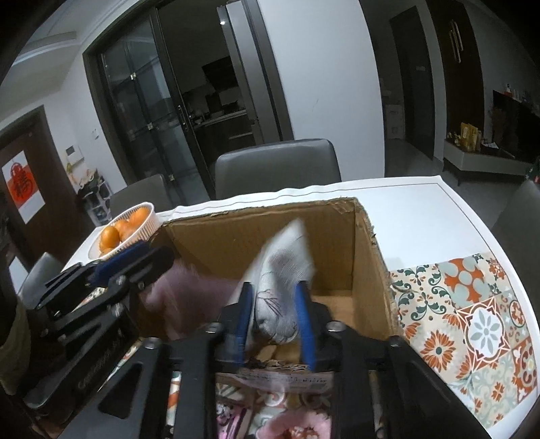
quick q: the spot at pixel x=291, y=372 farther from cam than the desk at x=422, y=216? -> No
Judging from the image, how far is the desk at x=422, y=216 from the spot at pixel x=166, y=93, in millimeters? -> 1703 millimeters
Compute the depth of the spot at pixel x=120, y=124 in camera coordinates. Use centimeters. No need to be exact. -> 131 centimeters
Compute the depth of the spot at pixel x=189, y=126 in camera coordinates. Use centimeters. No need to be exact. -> 132 centimeters
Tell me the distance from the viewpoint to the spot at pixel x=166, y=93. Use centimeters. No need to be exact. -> 115 centimeters
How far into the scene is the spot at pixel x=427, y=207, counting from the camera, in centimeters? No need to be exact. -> 36 centimeters
